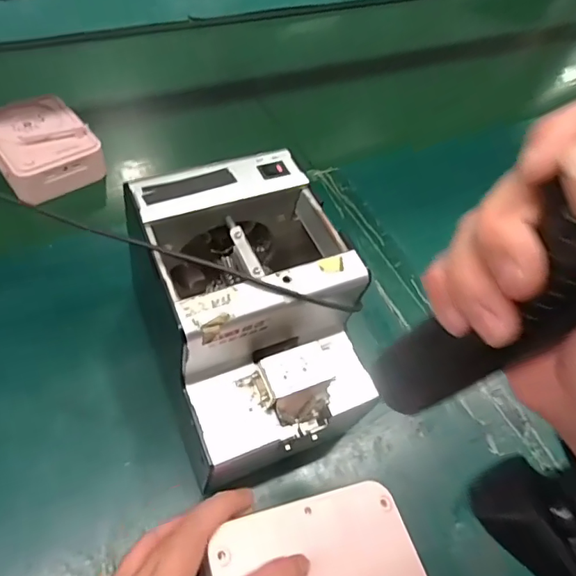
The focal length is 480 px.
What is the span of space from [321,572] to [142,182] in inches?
10.29

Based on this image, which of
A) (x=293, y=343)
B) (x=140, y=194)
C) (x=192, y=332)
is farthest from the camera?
(x=293, y=343)

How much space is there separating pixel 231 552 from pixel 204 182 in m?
0.227

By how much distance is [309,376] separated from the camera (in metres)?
0.314

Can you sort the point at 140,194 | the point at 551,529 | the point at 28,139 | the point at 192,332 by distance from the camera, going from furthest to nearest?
the point at 28,139 → the point at 140,194 → the point at 192,332 → the point at 551,529

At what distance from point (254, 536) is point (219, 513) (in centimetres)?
2.4

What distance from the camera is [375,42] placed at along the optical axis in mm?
1263

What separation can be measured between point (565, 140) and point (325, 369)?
0.200 m

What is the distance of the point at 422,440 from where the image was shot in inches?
16.24

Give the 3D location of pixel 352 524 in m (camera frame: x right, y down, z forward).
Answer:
(0.038, 0.146, 0.320)

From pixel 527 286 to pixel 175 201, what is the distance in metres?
0.218

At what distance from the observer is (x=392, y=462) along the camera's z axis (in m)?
0.400

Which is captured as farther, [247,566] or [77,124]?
[77,124]

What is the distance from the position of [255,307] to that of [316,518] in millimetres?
140

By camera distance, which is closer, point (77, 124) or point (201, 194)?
point (201, 194)

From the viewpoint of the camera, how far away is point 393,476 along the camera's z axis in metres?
0.394

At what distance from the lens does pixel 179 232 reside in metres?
0.325

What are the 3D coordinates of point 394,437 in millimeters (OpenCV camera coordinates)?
(84, 118, 411)

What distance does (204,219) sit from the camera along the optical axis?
33.3cm

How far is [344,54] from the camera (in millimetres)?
1290

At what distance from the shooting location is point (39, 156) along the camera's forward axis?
18.40 inches

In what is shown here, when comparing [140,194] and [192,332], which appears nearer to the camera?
[192,332]

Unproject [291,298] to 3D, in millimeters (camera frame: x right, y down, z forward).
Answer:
(1, 5, 288)
